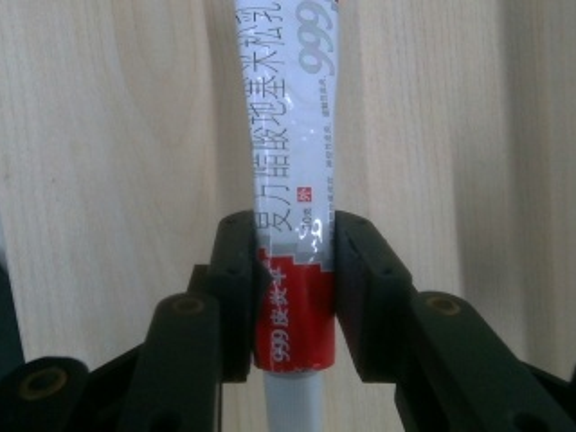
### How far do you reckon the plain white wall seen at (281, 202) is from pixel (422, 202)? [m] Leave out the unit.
Not in view

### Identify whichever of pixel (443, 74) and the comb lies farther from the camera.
Comb not visible

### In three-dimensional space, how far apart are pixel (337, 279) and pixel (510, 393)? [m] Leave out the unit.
0.04

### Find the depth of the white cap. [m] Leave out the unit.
0.09

